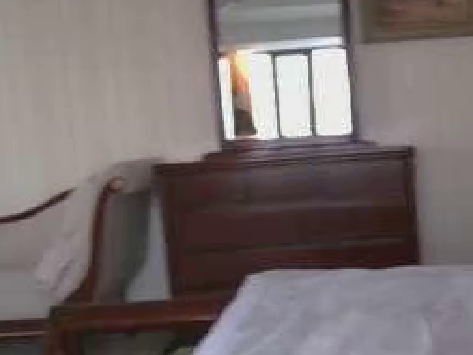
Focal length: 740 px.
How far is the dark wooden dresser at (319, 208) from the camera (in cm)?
332.4
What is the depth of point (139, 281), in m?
3.67
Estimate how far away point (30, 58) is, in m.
3.63
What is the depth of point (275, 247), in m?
3.32
